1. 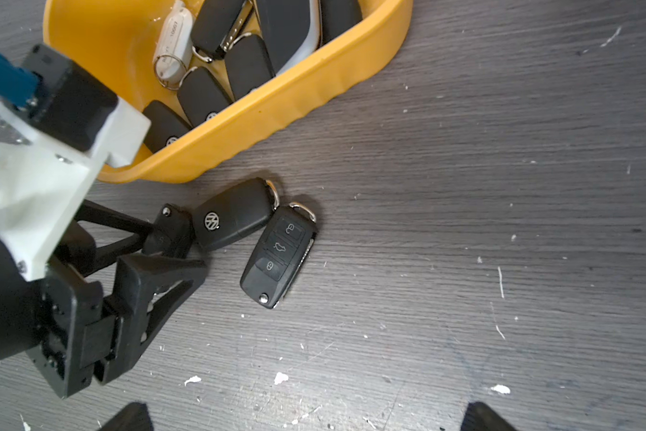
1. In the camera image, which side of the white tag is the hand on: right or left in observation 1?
Right
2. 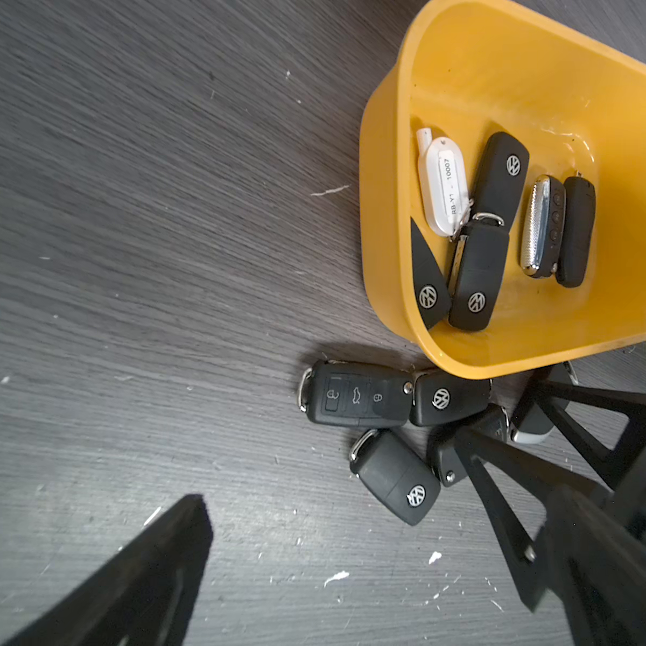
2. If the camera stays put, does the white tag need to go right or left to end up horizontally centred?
Left
